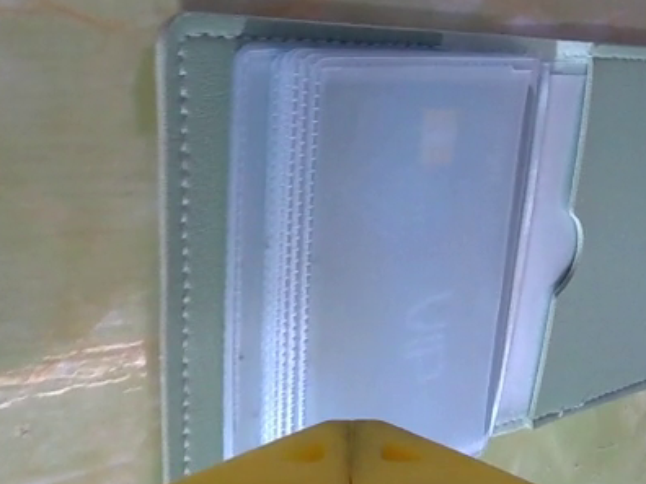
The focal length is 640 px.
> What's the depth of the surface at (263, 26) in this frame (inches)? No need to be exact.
About 4 in from the camera.
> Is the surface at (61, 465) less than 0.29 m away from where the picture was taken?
yes
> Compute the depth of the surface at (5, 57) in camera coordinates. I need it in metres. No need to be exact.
Estimated at 0.09 m.
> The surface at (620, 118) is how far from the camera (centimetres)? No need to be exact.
That's 16 cm.
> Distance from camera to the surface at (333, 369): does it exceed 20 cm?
no
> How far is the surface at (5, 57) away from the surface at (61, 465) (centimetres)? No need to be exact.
Approximately 7 cm.
